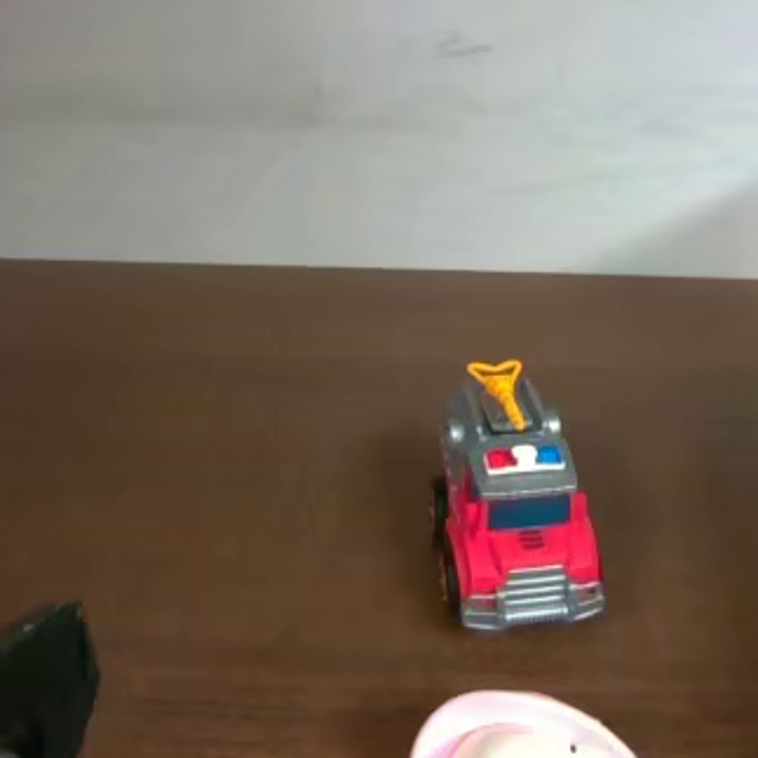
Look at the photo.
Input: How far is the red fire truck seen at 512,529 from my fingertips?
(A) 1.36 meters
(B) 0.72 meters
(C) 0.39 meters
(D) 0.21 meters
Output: (D)
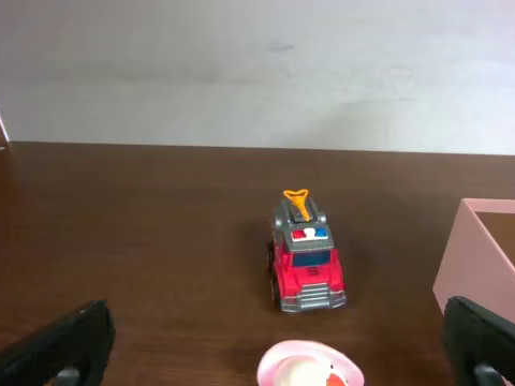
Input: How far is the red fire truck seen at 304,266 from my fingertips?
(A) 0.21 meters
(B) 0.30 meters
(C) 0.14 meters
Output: (A)
